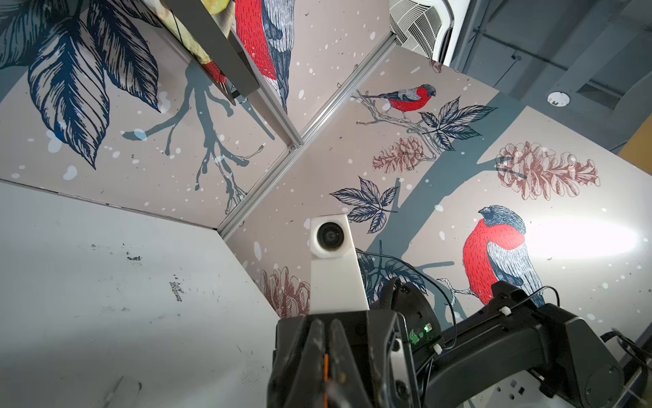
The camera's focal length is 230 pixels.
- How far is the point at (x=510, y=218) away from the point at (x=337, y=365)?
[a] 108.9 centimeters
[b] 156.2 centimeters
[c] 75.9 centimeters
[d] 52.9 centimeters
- c
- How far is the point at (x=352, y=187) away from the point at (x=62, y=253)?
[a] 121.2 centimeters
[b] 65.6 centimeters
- b
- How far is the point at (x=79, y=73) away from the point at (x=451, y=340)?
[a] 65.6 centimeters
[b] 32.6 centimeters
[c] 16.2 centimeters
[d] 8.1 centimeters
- a
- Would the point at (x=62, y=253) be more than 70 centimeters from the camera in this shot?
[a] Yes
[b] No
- b
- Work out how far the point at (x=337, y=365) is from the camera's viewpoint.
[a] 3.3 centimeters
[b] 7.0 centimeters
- b
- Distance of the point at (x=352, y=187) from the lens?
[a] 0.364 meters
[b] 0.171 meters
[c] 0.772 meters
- c
